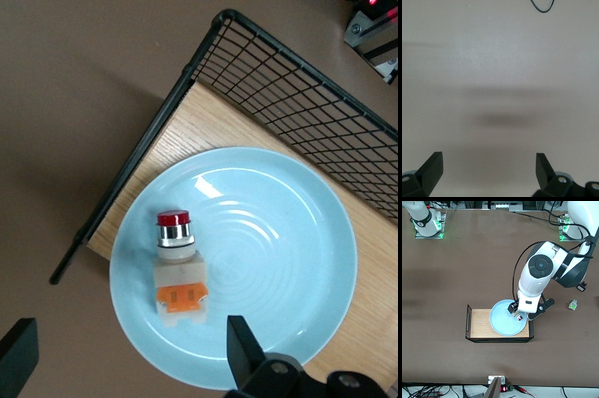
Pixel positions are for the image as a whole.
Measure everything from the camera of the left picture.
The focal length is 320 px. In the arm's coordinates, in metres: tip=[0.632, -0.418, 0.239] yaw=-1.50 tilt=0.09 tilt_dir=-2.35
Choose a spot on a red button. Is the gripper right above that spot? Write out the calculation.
Red button: pixel (176, 270)
Going straight down, the gripper lands at: (134, 269)
Error right in the image ≈ 0.030 m
Error up in the image ≈ 0.007 m
Image right, in the arm's axes = (cos(yaw), sin(yaw)) = (cos(-1.50), sin(-1.50)) = (0.071, -0.997)
Image up, in the arm's axes = (-sin(yaw), cos(yaw)) = (0.997, 0.071)
Move = error right × image right + error up × image up = 0.030 × (0.071, -0.997) + 0.007 × (0.997, 0.071) = (0.009, -0.029) m
Target = tip + move = (0.632, -0.418) + (0.009, -0.029) = (0.641, -0.447) m
Distance to move = √(0.009² + (-0.029)²) = 0.030 m
Lined up (within 0.02 m)? 0.030 ≥ 0.02, so no
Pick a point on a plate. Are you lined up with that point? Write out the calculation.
Plate: pixel (284, 250)
Going straight down, the gripper lands at: (134, 269)
Error right in the image ≈ 0.118 m
Error up in the image ≈ 0.009 m
Image right, in the arm's axes = (cos(yaw), sin(yaw)) = (cos(-1.50), sin(-1.50)) = (0.071, -0.997)
Image up, in the arm's axes = (-sin(yaw), cos(yaw)) = (0.997, 0.071)
Move = error right × image right + error up × image up = 0.118 × (0.071, -0.997) + 0.009 × (0.997, 0.071) = (0.017, -0.117) m
Target = tip + move = (0.632, -0.418) + (0.017, -0.117) = (0.649, -0.535) m
Distance to move = √(0.017² + (-0.117)²) = 0.118 m
Lined up (within 0.02 m)? 0.118 ≥ 0.02, so no
